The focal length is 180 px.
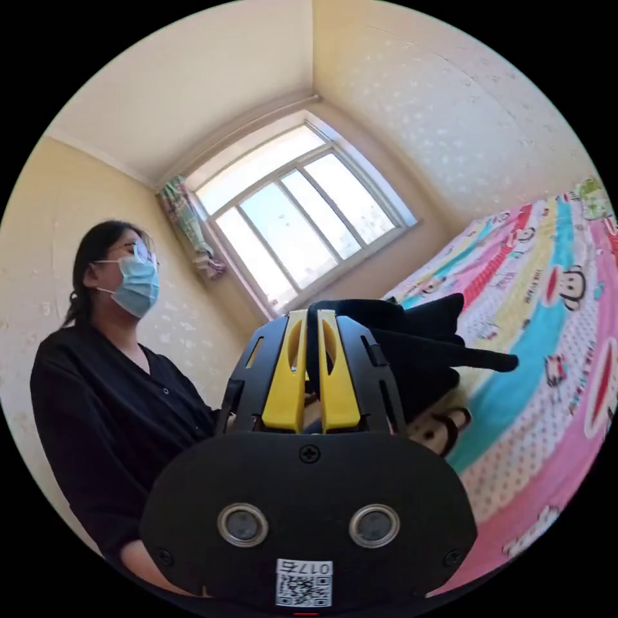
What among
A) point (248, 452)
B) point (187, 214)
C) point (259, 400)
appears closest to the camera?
point (248, 452)

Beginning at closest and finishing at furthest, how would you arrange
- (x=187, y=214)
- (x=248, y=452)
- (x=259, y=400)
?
(x=248, y=452) → (x=259, y=400) → (x=187, y=214)

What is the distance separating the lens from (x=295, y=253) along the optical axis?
76.31 inches

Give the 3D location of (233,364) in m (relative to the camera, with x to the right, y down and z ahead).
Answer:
(-0.674, 0.433, 1.492)

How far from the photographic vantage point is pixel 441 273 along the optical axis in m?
0.89

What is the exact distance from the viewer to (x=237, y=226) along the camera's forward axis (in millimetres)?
1931

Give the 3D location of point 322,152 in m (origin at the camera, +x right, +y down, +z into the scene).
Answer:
(0.165, -2.055, 1.747)

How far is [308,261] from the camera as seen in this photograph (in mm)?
1941

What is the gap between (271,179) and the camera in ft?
5.98

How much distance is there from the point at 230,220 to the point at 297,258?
983mm

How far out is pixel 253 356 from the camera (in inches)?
3.32

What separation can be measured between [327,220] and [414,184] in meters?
1.13

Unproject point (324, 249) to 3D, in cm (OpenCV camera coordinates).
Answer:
(16.5, -72.2, 191.1)

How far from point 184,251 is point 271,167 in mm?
1483

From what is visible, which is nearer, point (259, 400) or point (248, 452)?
point (248, 452)

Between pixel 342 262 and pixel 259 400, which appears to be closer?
pixel 259 400

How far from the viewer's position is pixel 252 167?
6.011 ft

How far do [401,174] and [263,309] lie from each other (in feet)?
7.18

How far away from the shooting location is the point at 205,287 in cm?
173.1

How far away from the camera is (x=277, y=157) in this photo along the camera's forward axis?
1.80m

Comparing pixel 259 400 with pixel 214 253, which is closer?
pixel 259 400

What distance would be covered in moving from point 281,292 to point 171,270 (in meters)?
1.16

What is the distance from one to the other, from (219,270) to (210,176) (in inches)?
60.24
